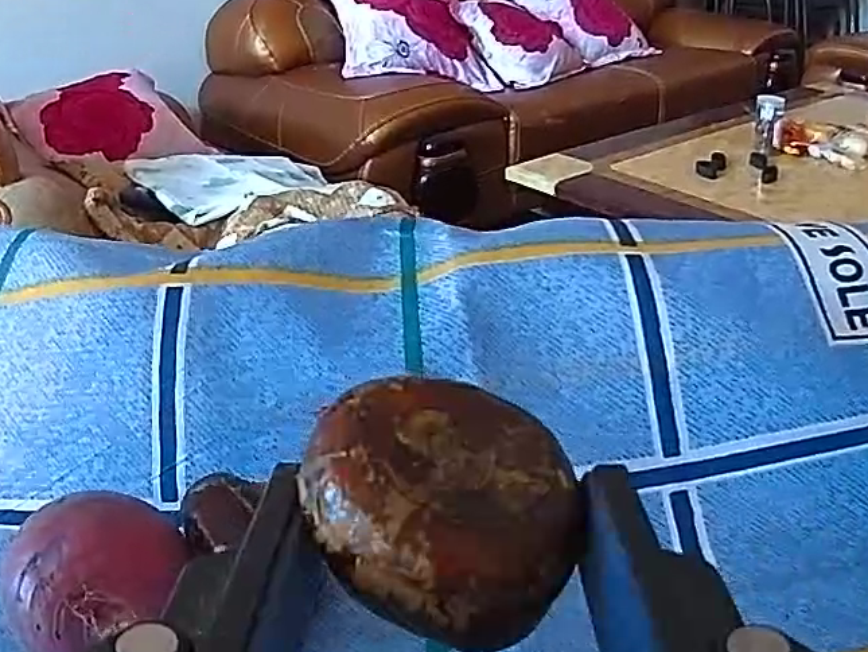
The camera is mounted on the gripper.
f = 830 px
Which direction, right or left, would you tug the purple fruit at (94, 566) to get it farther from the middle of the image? left
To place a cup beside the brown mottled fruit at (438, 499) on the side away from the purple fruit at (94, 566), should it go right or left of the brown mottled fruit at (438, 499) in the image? right
